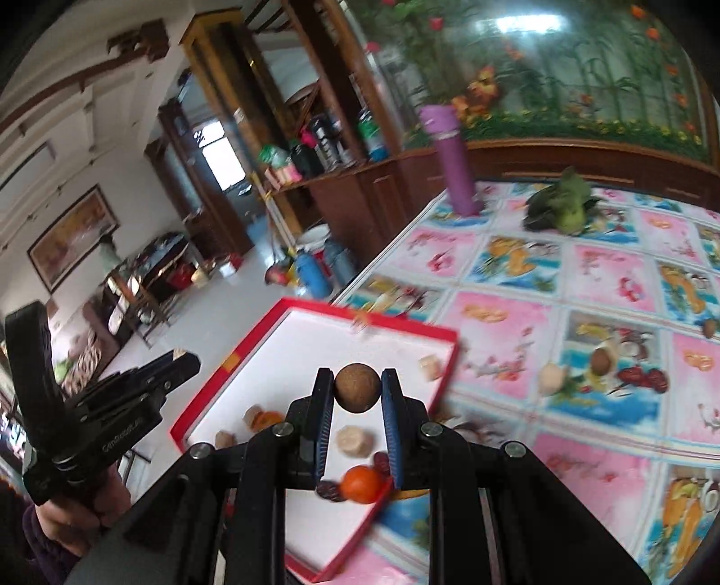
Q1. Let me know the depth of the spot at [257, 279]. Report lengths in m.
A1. 2.67m

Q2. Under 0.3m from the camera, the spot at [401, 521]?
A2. yes

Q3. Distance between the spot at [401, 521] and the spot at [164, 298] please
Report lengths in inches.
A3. 169in

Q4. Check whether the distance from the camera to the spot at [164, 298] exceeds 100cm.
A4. yes

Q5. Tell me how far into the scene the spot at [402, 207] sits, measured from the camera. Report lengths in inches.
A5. 60in

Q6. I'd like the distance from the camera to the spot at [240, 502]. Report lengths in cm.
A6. 5cm

